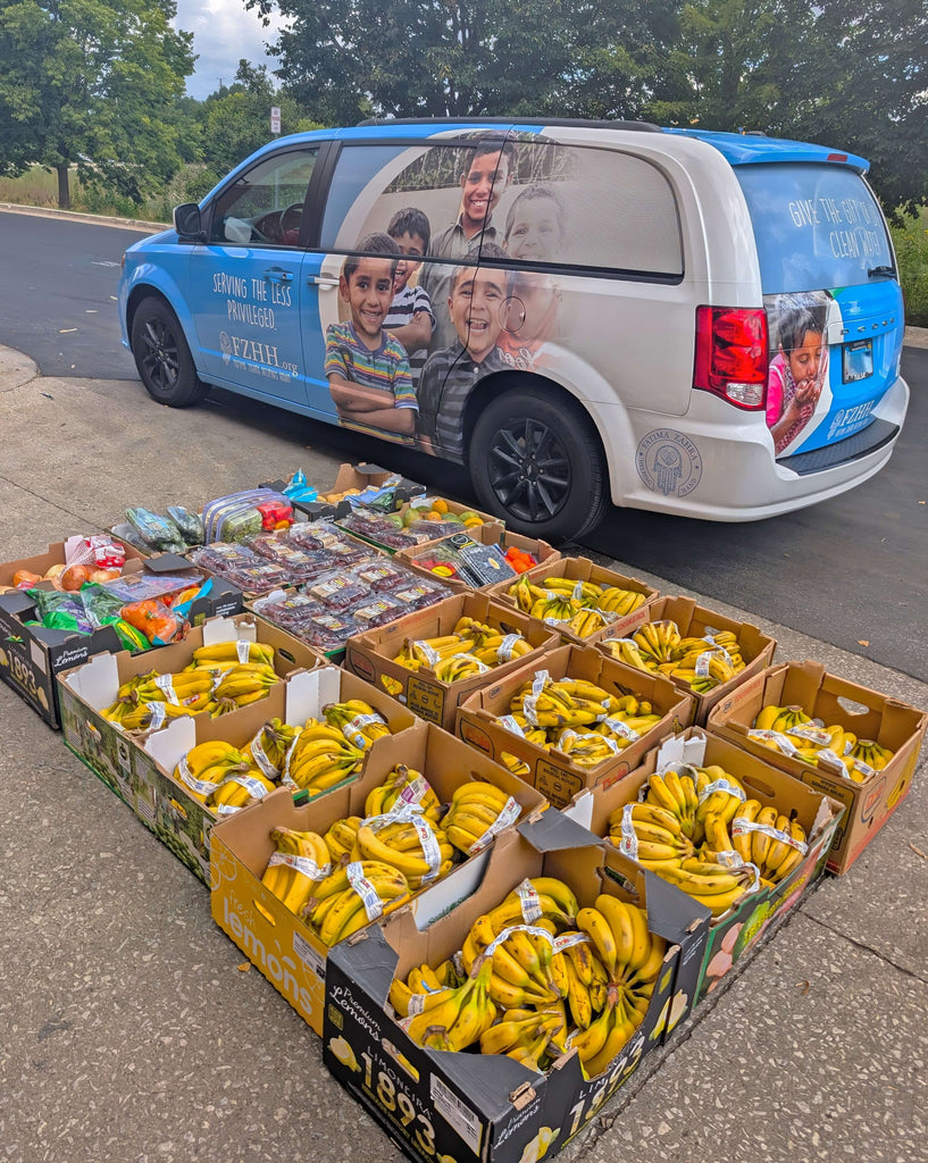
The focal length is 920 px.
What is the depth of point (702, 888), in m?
2.629
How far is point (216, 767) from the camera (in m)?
2.973
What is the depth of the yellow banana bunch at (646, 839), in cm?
286.3
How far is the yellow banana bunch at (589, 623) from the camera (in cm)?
397.1
